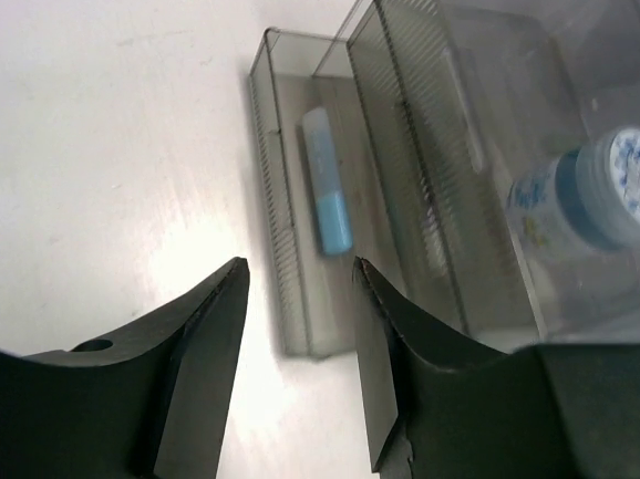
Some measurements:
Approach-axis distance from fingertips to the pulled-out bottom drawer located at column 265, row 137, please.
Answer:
7.1 in.
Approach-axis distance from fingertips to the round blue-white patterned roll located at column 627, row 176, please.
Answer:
3.1 in.
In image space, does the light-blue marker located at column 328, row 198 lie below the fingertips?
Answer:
Nope.
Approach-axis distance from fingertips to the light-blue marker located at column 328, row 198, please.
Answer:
5.6 in.
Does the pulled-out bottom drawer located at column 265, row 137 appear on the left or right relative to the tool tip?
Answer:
Left.
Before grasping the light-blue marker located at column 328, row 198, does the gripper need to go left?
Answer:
Nope.
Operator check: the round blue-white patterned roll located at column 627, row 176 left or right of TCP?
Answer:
Right.
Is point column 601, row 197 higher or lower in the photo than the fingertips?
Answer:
Higher.
